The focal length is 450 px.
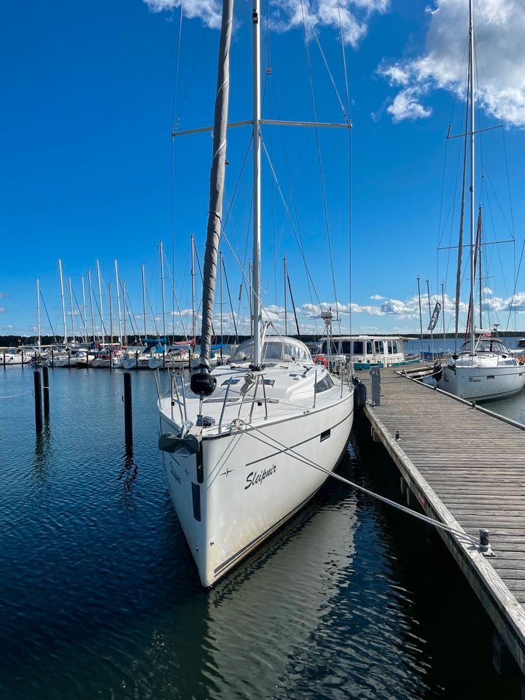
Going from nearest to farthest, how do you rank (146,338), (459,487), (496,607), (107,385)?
(496,607)
(459,487)
(107,385)
(146,338)

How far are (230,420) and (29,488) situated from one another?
23.6 ft

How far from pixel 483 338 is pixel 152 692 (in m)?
28.9

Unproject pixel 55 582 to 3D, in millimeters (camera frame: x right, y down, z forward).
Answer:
(-3092, 3484, 6789)

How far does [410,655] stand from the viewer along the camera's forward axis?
5.09m

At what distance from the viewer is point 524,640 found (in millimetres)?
3574

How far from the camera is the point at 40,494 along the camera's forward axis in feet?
35.5

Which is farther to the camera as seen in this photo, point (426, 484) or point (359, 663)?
point (426, 484)

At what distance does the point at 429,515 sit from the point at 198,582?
11.2ft

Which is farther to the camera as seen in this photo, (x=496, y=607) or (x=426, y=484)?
(x=426, y=484)

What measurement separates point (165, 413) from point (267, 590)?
3.33m

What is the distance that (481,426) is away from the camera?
11852 millimetres

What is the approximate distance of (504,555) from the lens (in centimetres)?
488

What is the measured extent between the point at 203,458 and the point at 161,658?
7.30 feet

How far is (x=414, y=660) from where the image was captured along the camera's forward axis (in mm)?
5000

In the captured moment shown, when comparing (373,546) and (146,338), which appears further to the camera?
(146,338)

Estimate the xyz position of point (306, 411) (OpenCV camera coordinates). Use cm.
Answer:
(76, 106, 780)

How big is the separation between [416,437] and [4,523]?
30.0 feet

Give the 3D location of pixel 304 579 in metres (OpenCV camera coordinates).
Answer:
(0.63, 3.42, 6.77)

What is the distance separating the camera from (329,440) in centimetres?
923

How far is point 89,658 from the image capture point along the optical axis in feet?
16.9

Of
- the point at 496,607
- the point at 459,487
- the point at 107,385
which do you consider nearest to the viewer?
the point at 496,607

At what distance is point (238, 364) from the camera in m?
11.0
